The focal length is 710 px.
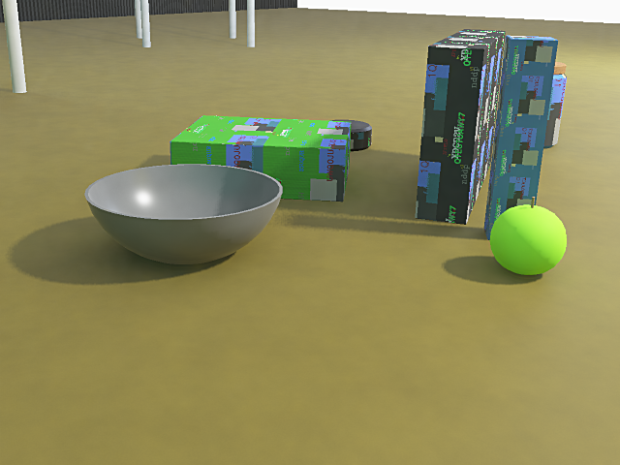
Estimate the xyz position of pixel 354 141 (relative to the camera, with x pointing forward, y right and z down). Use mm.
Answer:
(1104, 68, -140)

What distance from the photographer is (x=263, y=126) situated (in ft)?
3.129

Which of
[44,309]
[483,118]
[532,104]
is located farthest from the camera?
[483,118]

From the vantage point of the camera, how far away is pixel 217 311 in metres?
0.576

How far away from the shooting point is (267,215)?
654 mm

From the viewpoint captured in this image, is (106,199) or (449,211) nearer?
(106,199)

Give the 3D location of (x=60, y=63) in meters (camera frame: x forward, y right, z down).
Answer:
(2.057, -0.719, -0.487)

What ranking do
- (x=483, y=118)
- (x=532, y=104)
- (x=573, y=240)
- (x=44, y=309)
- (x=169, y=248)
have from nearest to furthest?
1. (x=44, y=309)
2. (x=169, y=248)
3. (x=532, y=104)
4. (x=573, y=240)
5. (x=483, y=118)

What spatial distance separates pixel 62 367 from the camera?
490 millimetres

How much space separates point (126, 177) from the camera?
2.413ft

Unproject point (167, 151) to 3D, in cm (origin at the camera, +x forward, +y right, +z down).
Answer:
(108.3, -21.7, -12.3)

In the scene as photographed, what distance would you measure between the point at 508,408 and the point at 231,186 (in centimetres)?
40.5

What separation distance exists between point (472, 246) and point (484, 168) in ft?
0.832

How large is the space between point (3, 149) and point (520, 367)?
859 mm

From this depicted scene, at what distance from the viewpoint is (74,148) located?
1.086 m

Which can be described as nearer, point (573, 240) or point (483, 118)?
point (573, 240)

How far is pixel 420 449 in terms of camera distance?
0.414 meters

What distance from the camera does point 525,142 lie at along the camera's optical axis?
2.330 feet

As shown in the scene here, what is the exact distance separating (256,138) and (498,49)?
32.9 cm

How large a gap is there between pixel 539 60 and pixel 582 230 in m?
0.209

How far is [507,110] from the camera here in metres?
0.702

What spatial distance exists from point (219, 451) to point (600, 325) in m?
0.329

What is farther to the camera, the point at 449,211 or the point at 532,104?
the point at 449,211
